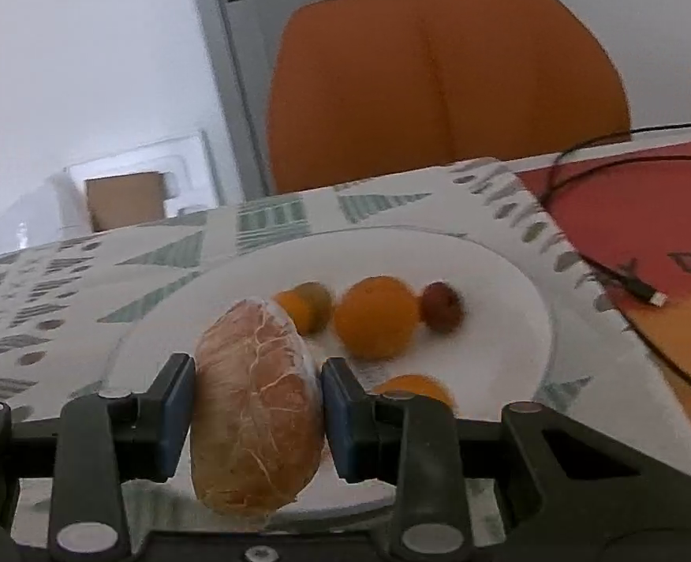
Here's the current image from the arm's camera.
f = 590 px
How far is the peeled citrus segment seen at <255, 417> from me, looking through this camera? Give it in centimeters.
Approx. 12.3 cm
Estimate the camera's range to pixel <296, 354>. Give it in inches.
Approx. 5.5 in
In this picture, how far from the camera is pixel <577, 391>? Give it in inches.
Approx. 10.0 in
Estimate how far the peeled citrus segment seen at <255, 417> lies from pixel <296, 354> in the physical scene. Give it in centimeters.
Approx. 2.1 cm
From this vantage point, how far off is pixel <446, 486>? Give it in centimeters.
Approx. 7.3 cm
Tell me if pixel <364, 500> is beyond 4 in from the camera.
Yes
